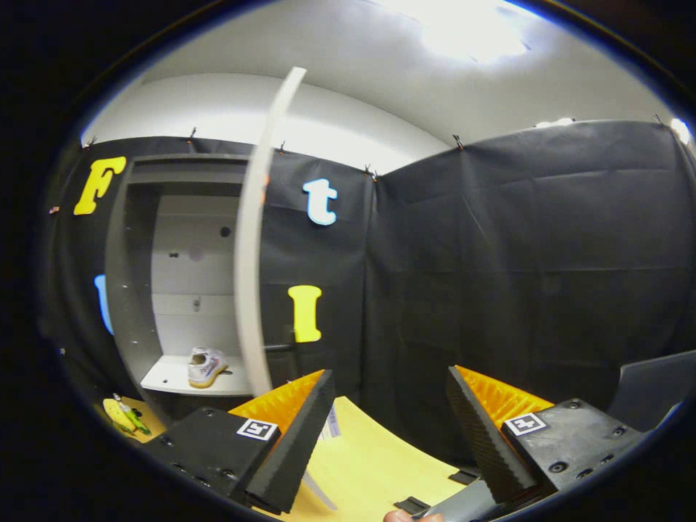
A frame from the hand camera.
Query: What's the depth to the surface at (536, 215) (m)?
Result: 0.57
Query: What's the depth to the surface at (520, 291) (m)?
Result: 0.59
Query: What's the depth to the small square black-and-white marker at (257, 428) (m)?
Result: 0.06
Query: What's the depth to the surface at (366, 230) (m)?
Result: 1.30
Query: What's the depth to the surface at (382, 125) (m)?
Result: 2.07
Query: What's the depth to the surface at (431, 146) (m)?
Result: 2.41
